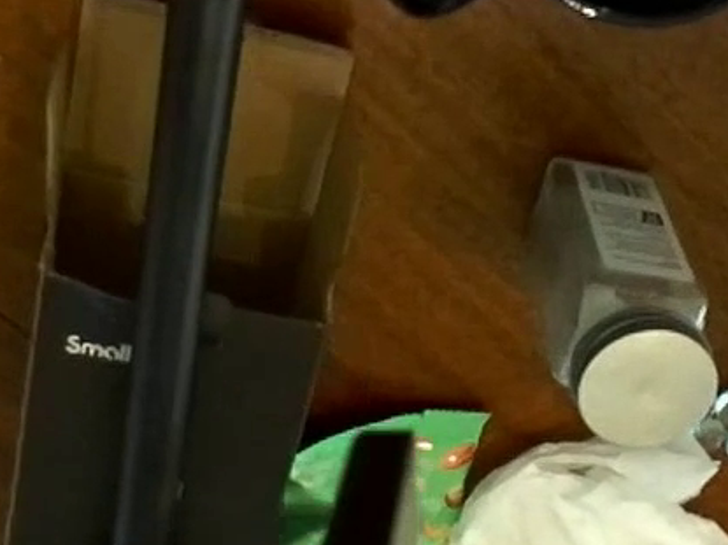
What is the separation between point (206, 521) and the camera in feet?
1.47

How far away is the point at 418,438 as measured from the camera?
507 mm

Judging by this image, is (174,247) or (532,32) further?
(532,32)

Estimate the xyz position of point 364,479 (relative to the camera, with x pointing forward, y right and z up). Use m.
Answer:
(0.141, 0.000, -0.023)

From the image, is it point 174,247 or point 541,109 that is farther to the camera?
point 541,109

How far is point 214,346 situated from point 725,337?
0.682 feet

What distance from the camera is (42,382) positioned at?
1.357 feet

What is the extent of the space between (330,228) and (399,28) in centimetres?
6.9

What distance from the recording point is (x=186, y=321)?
371 mm

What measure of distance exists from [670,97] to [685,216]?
49 millimetres

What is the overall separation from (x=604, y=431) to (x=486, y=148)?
11.9 cm

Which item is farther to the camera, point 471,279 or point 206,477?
point 471,279

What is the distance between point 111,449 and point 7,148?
0.11 meters

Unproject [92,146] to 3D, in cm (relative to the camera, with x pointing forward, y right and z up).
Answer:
(43.7, -8.7, 4.1)

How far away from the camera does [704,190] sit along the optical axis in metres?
0.46

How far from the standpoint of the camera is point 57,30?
42.4cm

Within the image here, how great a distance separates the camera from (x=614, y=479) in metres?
0.50

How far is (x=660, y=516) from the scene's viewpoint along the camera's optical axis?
1.623 ft

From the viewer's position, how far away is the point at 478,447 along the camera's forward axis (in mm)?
519

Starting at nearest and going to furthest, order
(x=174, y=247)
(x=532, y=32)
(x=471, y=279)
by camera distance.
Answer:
(x=174, y=247), (x=532, y=32), (x=471, y=279)

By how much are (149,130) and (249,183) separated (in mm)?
39

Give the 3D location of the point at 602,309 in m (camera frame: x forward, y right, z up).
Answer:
(0.375, 0.071, -0.011)

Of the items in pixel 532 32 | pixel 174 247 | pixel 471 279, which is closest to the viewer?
pixel 174 247
